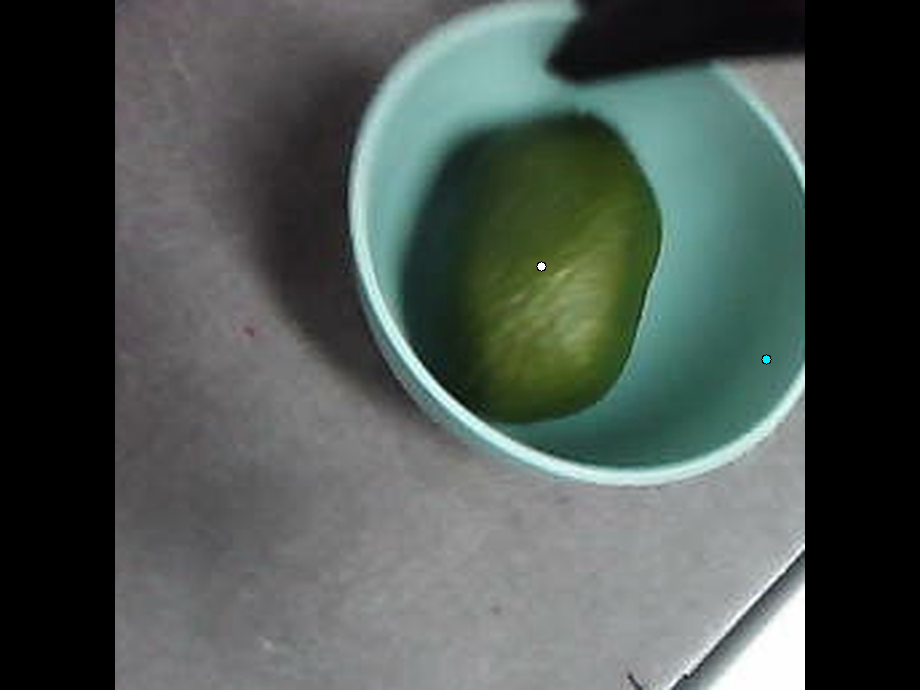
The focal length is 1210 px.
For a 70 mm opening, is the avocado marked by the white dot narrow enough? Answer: Yes
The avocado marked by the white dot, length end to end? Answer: 79 mm
